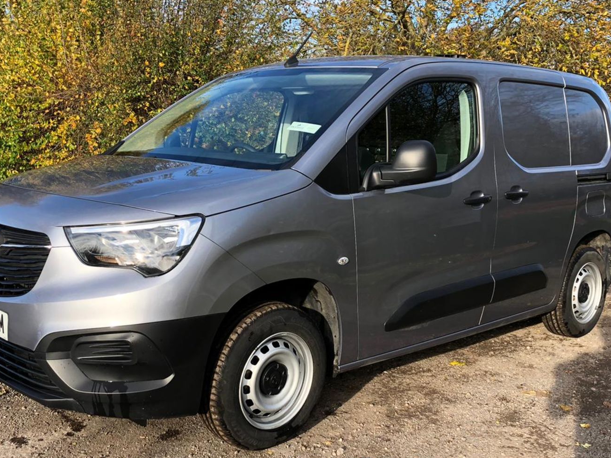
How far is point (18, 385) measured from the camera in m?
3.08

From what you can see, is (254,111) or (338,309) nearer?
(338,309)

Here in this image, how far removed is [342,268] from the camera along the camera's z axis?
11.4ft

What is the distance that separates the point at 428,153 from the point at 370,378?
5.58 feet

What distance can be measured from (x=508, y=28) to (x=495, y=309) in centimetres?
1372

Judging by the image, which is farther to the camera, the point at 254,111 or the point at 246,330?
the point at 254,111

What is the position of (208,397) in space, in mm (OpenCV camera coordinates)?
(-461, 799, 3152)

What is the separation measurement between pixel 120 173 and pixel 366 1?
1321 centimetres

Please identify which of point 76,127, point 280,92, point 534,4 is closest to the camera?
point 280,92

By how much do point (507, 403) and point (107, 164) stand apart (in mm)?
2829

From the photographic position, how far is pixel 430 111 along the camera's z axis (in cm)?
409

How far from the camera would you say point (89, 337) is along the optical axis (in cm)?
285

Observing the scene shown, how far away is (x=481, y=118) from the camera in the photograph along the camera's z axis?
14.2 feet

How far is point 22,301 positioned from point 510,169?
10.1 feet

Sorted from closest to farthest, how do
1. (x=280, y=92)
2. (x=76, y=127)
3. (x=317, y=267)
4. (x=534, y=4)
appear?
(x=317, y=267) < (x=280, y=92) < (x=76, y=127) < (x=534, y=4)

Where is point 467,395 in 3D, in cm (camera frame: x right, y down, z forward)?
(103, 107, 429)

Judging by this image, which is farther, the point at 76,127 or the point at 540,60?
the point at 540,60

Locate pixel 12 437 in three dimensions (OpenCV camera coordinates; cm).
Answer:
(-153, 109, 343)

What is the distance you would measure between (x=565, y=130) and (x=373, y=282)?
2.35m

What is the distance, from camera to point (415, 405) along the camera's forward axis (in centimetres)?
409

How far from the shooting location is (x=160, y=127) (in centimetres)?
451

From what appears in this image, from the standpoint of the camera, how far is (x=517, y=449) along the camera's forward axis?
3.59 m

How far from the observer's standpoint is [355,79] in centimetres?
392
